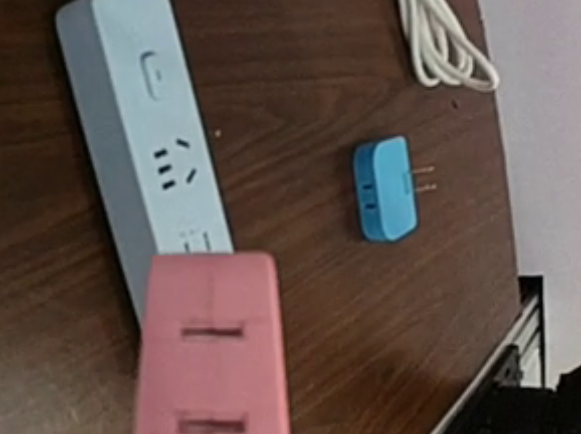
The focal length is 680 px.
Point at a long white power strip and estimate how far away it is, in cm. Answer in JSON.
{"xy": [119, 41], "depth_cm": 25.3}
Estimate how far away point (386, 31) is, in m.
0.486
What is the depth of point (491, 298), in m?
0.615
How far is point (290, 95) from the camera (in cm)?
38.2
